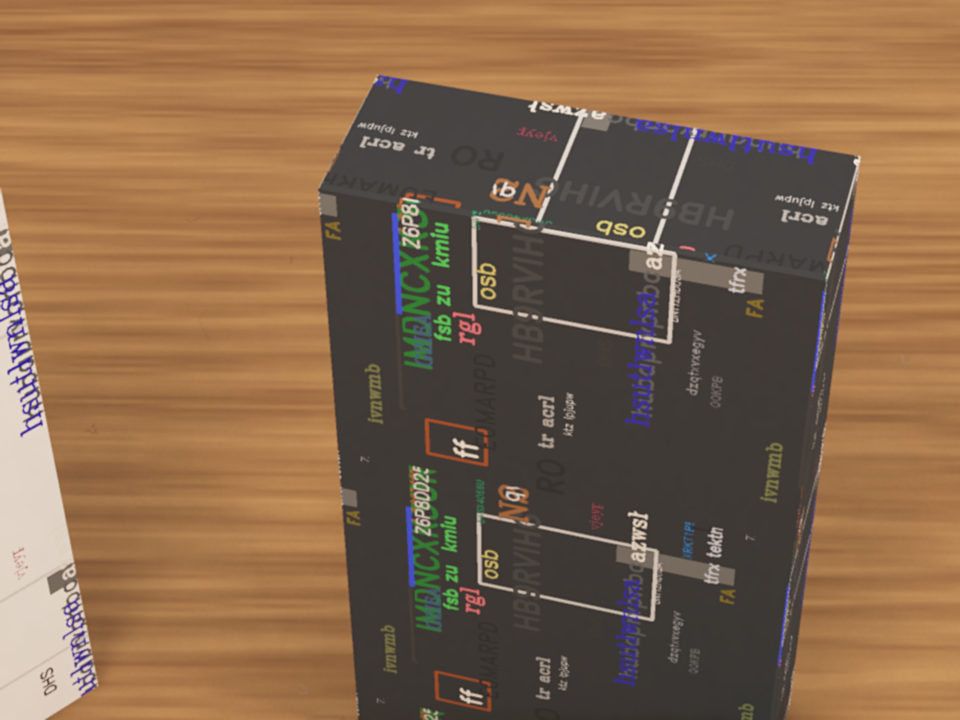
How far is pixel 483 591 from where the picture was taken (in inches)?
19.57

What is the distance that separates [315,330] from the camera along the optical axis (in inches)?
25.27

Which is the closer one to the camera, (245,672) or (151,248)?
(245,672)

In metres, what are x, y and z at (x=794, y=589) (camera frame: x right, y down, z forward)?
(0.064, 0.047, 0.487)

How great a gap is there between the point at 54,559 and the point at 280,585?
0.07 meters

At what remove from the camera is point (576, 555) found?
0.48 meters

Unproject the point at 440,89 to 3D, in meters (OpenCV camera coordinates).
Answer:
(-0.007, -0.051, 0.451)

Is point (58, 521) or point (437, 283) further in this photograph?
point (58, 521)

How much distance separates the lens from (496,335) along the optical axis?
444 mm

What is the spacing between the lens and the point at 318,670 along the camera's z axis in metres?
0.56

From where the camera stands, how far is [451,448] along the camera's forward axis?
469 millimetres

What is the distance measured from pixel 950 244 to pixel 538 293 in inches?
10.24

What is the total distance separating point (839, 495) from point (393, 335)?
0.602ft

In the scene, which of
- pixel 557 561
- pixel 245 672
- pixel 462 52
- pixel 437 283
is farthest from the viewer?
pixel 462 52

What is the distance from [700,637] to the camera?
0.49 meters

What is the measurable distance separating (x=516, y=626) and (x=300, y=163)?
0.23 metres

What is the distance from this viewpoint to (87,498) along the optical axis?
59.9 centimetres
